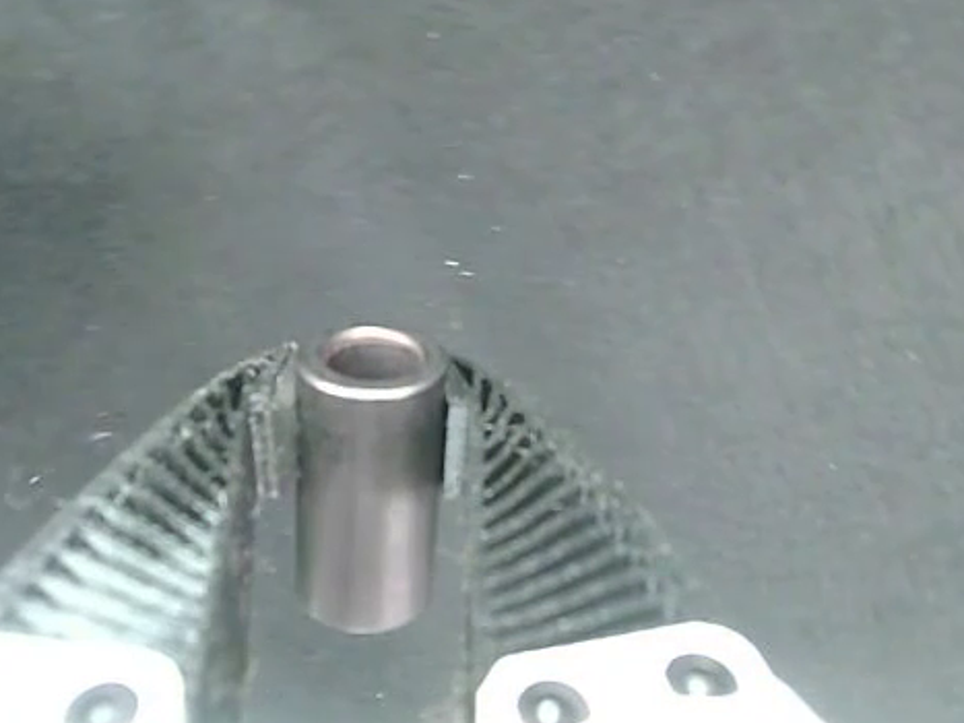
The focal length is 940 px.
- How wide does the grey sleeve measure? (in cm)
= 1.9
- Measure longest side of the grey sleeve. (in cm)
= 4.2
